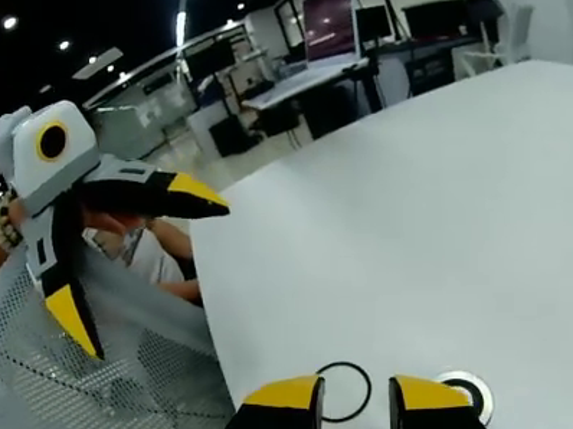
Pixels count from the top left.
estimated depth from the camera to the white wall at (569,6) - 909 mm.
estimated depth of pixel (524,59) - 1354 mm.
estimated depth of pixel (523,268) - 178 mm.
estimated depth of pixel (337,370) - 185 mm.
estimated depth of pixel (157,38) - 4321 mm.
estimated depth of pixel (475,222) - 242 mm.
